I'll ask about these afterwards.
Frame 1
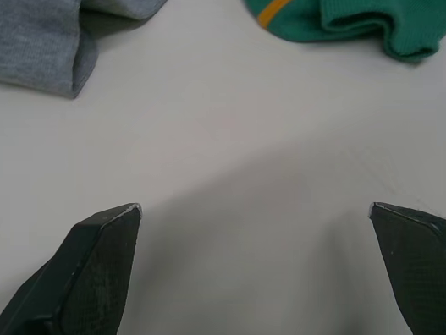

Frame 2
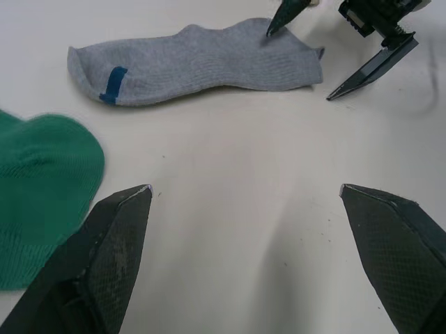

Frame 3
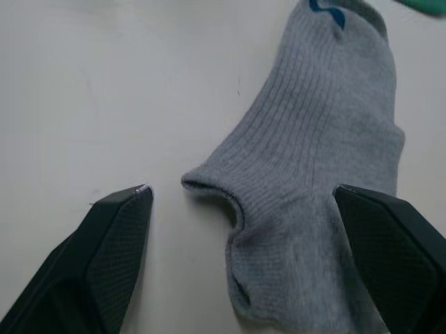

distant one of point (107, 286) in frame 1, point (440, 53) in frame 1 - Point (440, 53) in frame 1.
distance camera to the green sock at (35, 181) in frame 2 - 12 cm.
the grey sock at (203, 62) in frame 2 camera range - 20 cm.
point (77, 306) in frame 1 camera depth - 6 cm.
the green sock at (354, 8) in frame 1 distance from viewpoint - 15 cm.
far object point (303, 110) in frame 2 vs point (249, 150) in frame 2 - Point (303, 110) in frame 2.
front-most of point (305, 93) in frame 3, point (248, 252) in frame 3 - Point (248, 252) in frame 3.
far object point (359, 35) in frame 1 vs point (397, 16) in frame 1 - Point (359, 35) in frame 1.
